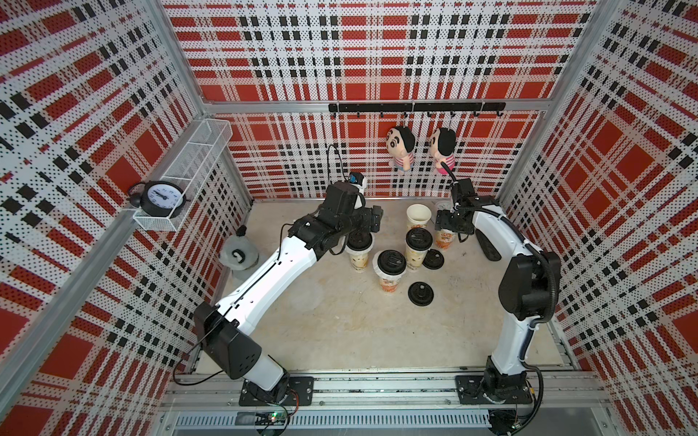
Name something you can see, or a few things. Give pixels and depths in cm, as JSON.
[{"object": "black cup lid", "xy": [360, 239], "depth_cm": 86.3}, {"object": "translucent paper", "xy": [378, 270], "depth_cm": 80.9}, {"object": "black lid", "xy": [391, 261], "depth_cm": 81.1}, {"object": "black lid front", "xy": [421, 294], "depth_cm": 92.6}, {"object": "plush doll blue striped", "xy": [400, 146], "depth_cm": 93.3}, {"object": "back left paper cup", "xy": [417, 214], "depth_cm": 97.7}]
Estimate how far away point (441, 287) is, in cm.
97.1
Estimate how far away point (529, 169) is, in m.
1.075
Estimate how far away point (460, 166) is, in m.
1.165
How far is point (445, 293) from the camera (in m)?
0.945
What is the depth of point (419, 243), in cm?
86.2
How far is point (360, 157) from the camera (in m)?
1.122
